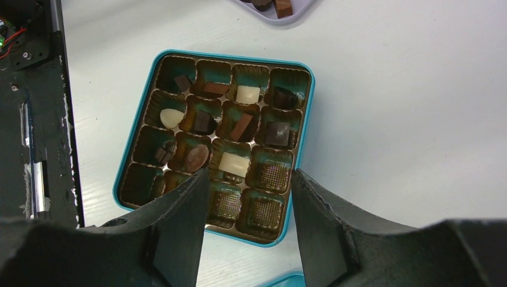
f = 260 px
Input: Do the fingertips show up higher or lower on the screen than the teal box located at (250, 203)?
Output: higher
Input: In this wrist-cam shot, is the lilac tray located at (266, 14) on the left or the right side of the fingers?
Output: right
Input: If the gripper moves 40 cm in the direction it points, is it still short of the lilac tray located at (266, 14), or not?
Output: nope
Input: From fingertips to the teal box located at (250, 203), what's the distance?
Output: around 14.2 cm
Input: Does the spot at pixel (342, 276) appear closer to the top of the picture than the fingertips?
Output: nope
